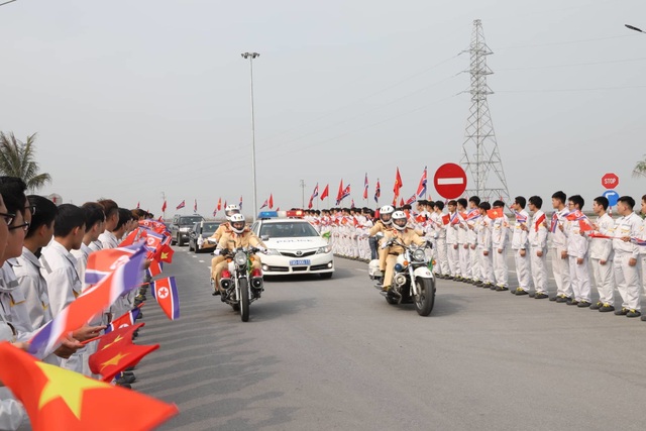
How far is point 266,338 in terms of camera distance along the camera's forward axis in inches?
375

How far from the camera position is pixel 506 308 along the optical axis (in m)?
12.0

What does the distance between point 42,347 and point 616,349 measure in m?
7.43

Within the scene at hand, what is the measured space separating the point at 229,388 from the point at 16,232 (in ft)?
12.9

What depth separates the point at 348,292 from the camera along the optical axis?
1485cm

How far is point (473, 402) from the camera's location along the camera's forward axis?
5.93 metres

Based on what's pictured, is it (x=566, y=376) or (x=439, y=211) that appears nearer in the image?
(x=566, y=376)

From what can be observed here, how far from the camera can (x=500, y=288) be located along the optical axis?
49.1 feet

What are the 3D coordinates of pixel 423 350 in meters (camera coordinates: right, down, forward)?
(1.24, 1.67, 8.27)

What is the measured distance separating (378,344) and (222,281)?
3.86 meters

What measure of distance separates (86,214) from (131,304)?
3858 mm

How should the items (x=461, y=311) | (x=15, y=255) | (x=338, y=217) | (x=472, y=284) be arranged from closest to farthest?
(x=15, y=255) → (x=461, y=311) → (x=472, y=284) → (x=338, y=217)

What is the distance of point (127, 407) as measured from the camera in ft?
6.01

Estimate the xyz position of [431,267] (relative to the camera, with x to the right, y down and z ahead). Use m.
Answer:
(1.97, 0.95, 12.13)

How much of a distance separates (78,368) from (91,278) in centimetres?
101

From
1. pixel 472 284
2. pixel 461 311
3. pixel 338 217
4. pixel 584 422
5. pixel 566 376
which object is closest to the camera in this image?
pixel 584 422

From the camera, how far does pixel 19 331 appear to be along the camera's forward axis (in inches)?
127

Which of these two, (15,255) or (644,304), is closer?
(15,255)

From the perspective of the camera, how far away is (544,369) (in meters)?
7.17

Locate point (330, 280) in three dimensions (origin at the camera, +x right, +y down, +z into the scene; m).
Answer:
(0.20, 1.73, 17.88)

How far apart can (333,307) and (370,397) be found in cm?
621

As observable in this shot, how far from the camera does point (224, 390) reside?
6.69 m
